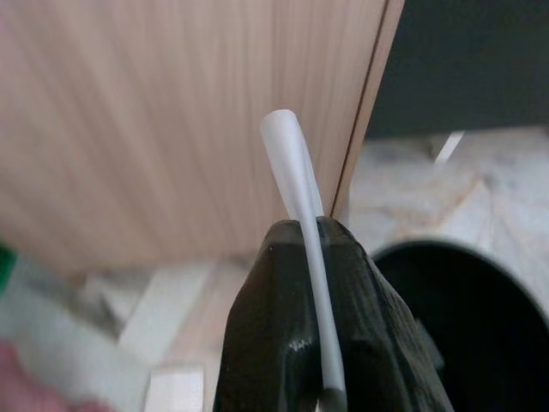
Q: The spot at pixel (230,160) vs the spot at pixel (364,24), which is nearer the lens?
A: the spot at pixel (364,24)
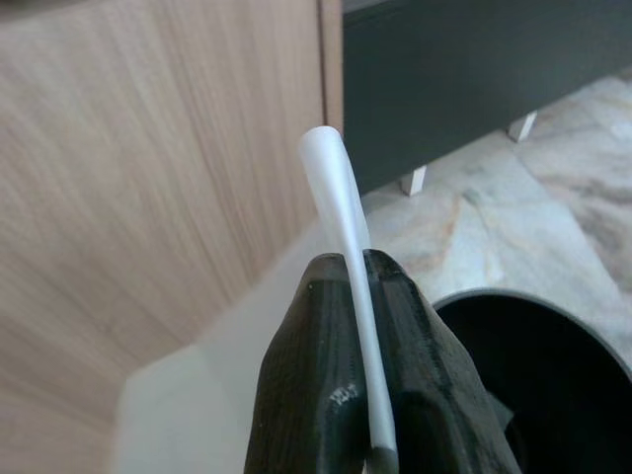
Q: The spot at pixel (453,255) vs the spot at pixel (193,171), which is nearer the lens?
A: the spot at pixel (193,171)
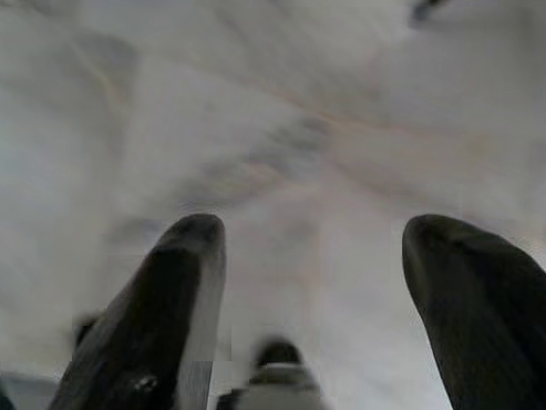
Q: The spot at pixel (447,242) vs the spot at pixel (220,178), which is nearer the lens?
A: the spot at pixel (447,242)
